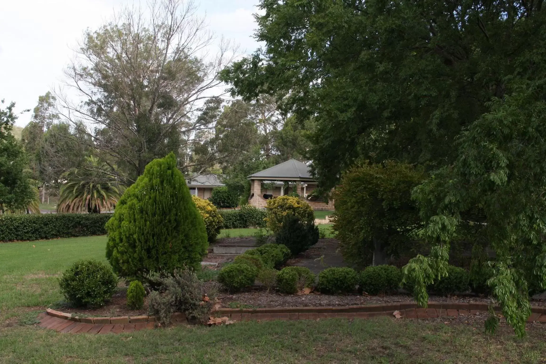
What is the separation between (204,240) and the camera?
6.80 m

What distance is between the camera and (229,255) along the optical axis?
40.9 ft

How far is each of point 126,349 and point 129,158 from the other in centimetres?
1706

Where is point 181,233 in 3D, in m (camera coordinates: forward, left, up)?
(6.46, 1.36, -0.76)

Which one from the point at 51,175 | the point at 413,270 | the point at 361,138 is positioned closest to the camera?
the point at 413,270

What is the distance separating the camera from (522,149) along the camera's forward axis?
115 inches

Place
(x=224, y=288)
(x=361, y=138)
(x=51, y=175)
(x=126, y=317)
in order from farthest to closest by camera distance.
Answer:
1. (x=51, y=175)
2. (x=361, y=138)
3. (x=224, y=288)
4. (x=126, y=317)

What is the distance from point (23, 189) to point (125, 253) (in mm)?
16333

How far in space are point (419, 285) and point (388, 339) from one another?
7.46 feet

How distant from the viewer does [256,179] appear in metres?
34.9

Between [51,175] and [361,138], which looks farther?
[51,175]

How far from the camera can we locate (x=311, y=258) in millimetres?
11648

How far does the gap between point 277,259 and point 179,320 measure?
3639 mm

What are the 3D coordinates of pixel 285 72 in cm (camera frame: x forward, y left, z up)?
(992, -30, 251)

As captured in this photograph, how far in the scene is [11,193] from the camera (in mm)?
19547

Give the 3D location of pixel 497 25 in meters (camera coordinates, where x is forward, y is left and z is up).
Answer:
(8.20, -4.23, 2.95)

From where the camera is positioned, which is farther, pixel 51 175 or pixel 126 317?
pixel 51 175

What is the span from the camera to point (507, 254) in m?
2.87

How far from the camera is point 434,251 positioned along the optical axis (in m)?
2.75

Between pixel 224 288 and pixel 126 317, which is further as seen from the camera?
pixel 224 288

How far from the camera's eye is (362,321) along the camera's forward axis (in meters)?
5.41

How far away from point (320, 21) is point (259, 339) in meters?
6.70

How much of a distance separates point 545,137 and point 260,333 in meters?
3.52
